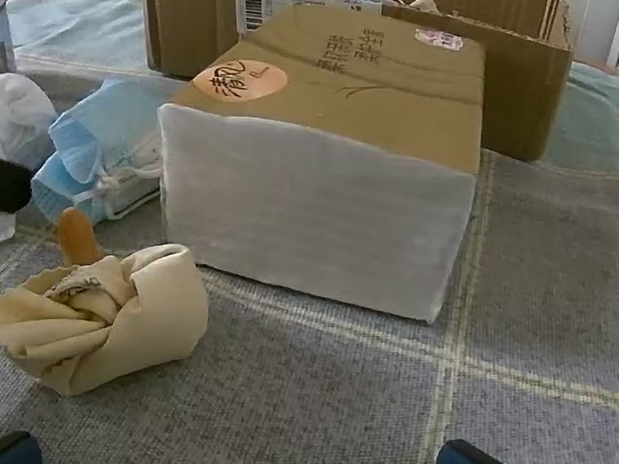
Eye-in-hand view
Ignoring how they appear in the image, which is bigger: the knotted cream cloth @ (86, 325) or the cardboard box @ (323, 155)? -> The cardboard box.
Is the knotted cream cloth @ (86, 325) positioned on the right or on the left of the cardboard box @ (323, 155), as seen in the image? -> Left.
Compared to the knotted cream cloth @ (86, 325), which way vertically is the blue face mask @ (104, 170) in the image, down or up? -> Up.
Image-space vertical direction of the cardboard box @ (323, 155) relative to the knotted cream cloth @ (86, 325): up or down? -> Up.
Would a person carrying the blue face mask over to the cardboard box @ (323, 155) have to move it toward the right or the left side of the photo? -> Right.
